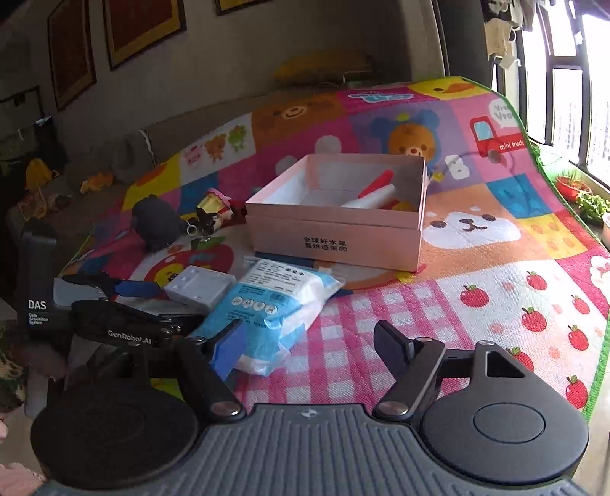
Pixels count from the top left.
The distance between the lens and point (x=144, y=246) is 43.9 centimetres.
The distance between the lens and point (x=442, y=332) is 21.2 centimetres.
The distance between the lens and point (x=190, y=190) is 56.7 centimetres.
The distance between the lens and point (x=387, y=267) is 29.0 centimetres.
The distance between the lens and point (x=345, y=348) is 21.9 centimetres.
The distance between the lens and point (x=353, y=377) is 19.5 centimetres.
